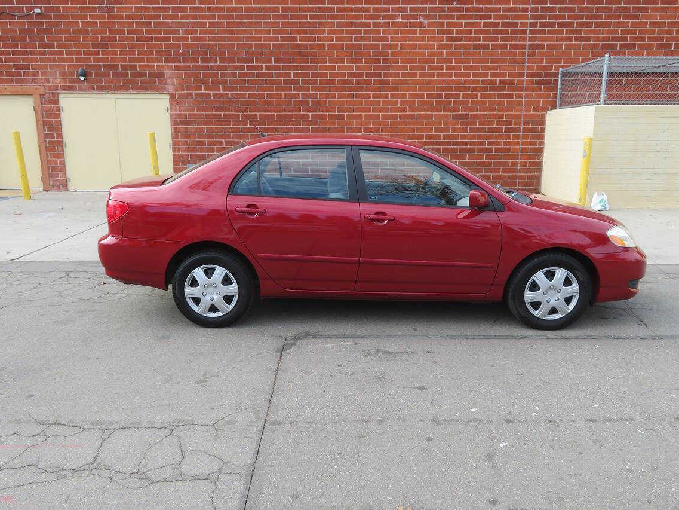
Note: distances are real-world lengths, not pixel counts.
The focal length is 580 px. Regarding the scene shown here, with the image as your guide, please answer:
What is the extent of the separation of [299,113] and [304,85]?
1.85 feet

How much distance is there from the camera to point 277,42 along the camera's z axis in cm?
1180

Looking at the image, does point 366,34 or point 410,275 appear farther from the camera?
point 366,34

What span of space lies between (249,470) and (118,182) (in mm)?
10871

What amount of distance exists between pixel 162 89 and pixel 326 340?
362 inches

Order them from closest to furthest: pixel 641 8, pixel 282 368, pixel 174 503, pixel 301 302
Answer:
pixel 174 503, pixel 282 368, pixel 301 302, pixel 641 8

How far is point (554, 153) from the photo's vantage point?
11696 mm

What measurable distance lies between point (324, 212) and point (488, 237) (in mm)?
1343

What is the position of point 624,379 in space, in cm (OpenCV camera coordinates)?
(198, 86, 404)

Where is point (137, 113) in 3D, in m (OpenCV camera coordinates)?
(-4.27, -2.98, 12.30)

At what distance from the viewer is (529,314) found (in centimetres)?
488

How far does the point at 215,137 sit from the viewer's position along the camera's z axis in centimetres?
1227

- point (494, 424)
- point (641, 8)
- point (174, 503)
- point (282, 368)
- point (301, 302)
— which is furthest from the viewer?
point (641, 8)

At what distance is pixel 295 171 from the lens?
487 cm

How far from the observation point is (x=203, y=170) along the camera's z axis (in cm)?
487

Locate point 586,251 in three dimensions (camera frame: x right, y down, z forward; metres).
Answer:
(2.02, -0.03, 4.75)

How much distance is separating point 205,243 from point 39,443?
2.05 m

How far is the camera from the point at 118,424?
3412 millimetres

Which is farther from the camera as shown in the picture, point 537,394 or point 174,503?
point 537,394

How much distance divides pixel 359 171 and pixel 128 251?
2021 millimetres

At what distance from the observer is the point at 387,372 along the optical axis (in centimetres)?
411

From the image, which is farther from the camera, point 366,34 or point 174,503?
point 366,34

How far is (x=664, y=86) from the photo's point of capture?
455 inches
